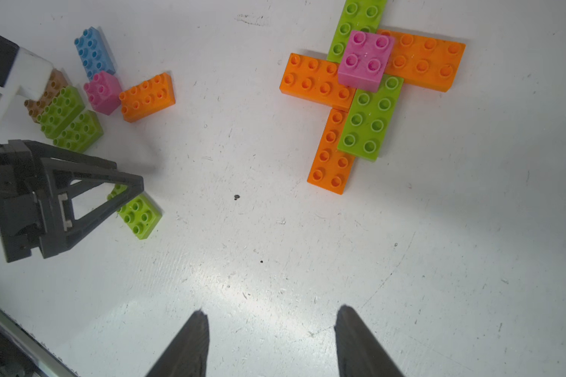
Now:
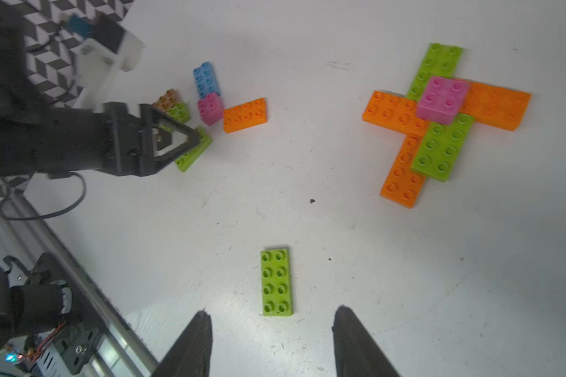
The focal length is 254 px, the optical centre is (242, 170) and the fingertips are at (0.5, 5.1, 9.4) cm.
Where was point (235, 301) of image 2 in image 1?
[167, 320]
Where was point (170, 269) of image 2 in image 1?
[94, 292]
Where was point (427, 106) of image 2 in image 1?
[349, 72]
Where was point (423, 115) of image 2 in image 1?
[346, 83]
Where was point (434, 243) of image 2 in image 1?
[367, 231]
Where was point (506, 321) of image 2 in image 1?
[439, 305]
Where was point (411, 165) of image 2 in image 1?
[337, 146]
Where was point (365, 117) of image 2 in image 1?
[283, 89]
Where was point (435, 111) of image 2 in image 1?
[358, 77]
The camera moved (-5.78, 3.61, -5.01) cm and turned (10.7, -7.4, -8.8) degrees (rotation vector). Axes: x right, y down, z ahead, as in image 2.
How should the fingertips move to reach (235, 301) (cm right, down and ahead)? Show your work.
In image 1: (167, 320)
Lens distortion: small
Corrected for the turn = (167, 320) rotated by (-10.7, 7.4, 8.8) degrees = (166, 372)
Disparity in y = 372 − 301 = 71 px
Pixels from centre = 372 − 170 = 202 px
Depth = (focal length × move down − pixels from centre × move ahead) ÷ disparity = (254 × 3.61 − 202 × (-5.01)) ÷ 71 = (916.94 − (-1012.02)) ÷ 71 = 1928.96 ÷ 71 = 27.2 cm
Right of the camera ≈ -0.8 cm
Down from the camera ≈ 13.1 cm
From the fingertips = (right, down, depth) − fingertips = (-0.8, 13.1, 27.2) − (0.5, 5.1, 9.4) = (-1.3, 8.0, 17.8) cm
Would the fingertips close on that exact spot? no
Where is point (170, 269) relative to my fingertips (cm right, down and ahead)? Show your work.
In image 1: (94, 292)
Lens distortion: small
Corrected for the turn = (94, 292) rotated by (-10.7, 7.4, 8.8) degrees = (102, 321)
Disparity in x = 102 − 170 = -68 px
Pixels from centre = 102 − 242 = -140 px
Depth = (focal length × move right − pixels from centre × move ahead) ÷ disparity = (254 × (-5.78) − (-140) × (-5.01)) ÷ (-68) = (-1468.12 − 701.4) ÷ (-68) = -2169.52 ÷ (-68) = 31.9 cm
Right of the camera ≈ -9.0 cm
Down from the camera ≈ 11.6 cm
From the fingertips = (right, down, depth) − fingertips = (-9.0, 11.6, 31.9) − (0.5, 5.1, 9.4) = (-9.5, 6.5, 22.5) cm
Would the fingertips close on that exact spot? no
